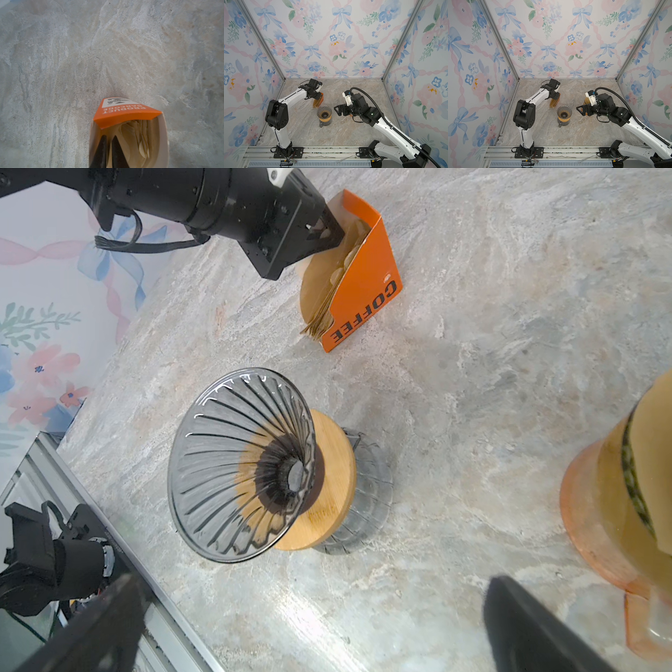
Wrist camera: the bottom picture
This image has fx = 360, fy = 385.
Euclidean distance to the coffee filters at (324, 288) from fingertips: 0.332 m
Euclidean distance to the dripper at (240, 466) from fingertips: 0.188 m
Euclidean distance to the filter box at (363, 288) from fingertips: 0.311 m
